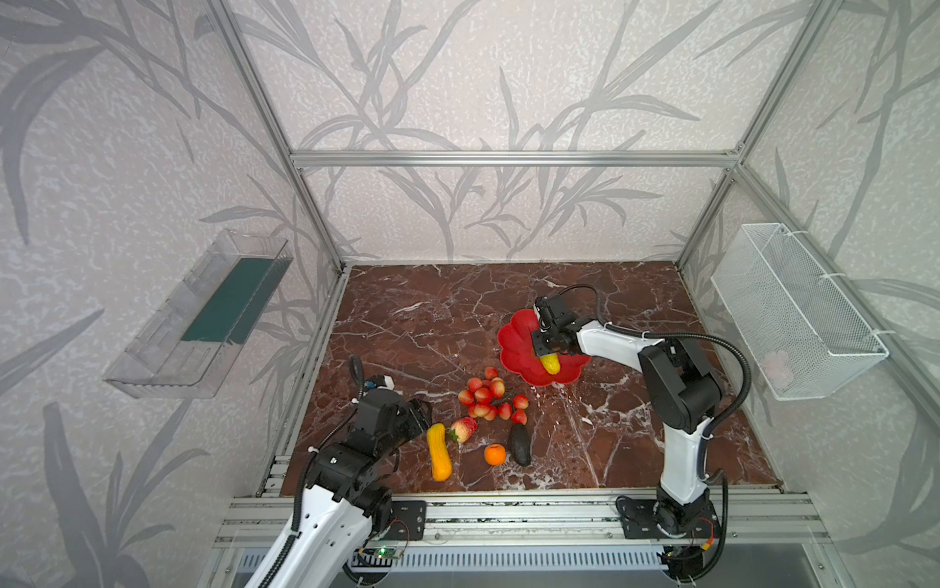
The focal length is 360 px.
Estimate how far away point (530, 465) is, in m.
0.82
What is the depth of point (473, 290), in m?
1.17
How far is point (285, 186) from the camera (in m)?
0.97
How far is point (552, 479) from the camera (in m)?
0.81
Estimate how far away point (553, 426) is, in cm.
88.5
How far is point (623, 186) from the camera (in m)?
1.06
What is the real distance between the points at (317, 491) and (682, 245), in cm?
122.6
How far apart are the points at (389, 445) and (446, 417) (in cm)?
27.8
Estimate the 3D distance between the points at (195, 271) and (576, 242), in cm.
101.3
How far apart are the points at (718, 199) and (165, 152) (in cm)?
129.8
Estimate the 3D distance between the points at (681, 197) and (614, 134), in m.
0.32
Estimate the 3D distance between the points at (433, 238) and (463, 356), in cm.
42.7
